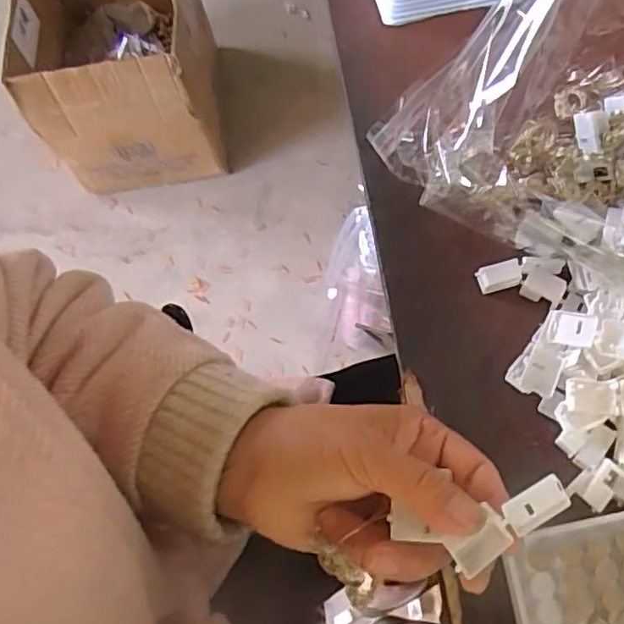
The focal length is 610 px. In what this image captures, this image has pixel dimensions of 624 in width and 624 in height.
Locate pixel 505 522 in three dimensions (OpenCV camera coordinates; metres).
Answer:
(0.084, 0.090, 0.258)

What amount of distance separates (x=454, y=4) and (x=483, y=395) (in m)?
0.311

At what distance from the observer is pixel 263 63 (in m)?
1.415

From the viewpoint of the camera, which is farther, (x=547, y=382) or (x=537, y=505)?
(x=547, y=382)

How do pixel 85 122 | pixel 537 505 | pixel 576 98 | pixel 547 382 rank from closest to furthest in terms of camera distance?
pixel 537 505
pixel 547 382
pixel 576 98
pixel 85 122

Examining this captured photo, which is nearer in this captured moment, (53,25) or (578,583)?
(578,583)

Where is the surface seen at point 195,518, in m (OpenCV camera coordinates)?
(-0.050, 0.096, 0.319)

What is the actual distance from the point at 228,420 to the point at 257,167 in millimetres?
1067

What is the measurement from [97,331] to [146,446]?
7.1 centimetres

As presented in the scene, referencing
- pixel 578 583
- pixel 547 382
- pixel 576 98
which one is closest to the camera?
pixel 578 583

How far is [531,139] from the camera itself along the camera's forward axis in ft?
1.208

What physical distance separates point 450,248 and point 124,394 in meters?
0.204

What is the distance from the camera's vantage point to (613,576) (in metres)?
0.287

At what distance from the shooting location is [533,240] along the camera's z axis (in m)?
0.353

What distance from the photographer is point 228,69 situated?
1.409 metres

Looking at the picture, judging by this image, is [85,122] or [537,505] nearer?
[537,505]

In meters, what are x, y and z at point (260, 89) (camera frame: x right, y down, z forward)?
(-0.102, -0.502, 1.380)

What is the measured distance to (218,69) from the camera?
4.612ft

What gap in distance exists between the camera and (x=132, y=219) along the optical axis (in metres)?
1.310

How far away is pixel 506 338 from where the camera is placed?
1.176 ft

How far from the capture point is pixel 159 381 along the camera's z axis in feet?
1.103

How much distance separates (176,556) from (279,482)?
150 mm

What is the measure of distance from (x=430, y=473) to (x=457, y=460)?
0.036 meters
